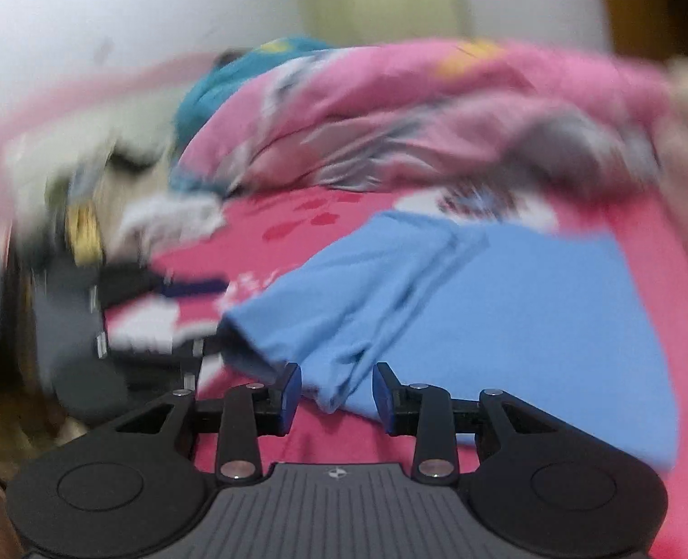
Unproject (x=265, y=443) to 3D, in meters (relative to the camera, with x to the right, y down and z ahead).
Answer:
(-0.046, 0.096, 0.180)

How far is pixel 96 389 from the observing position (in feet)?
0.456

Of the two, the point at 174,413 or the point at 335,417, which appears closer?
the point at 174,413

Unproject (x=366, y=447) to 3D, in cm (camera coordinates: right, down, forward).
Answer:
(1.3, 9.1, 16.8)

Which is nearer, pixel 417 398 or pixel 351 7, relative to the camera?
pixel 417 398

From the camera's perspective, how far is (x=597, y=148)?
331 mm

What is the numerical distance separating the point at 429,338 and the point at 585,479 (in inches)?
7.25

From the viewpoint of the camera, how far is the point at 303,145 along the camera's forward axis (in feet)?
1.938

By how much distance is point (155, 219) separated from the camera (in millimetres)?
507

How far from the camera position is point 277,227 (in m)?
0.506

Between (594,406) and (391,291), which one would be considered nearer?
(594,406)

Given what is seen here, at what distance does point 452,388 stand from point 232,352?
0.487 feet

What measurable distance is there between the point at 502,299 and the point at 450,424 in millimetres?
204

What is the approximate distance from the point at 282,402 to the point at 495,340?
168mm

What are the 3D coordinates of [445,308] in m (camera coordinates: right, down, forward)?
(0.078, 0.022, 0.254)

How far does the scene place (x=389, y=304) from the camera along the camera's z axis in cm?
24.7

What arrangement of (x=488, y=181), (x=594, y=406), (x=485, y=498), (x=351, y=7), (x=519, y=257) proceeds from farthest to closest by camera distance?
(x=351, y=7)
(x=488, y=181)
(x=519, y=257)
(x=594, y=406)
(x=485, y=498)

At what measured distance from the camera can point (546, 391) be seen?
0.164m

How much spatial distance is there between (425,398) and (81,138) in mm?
1235

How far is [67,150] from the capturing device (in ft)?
2.665

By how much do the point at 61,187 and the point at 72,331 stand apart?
38.68 inches

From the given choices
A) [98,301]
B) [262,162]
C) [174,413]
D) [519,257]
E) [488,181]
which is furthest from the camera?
[262,162]

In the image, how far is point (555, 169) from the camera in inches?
16.70
